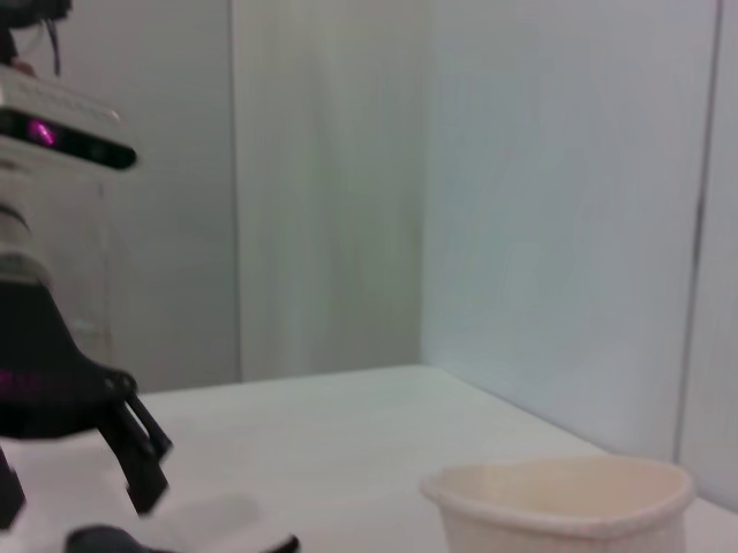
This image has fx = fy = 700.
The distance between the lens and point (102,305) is 182cm.
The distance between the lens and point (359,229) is 128cm.
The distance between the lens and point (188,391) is 73cm.
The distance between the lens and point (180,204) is 178cm.
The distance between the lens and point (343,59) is 129cm.
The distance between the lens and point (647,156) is 56cm.
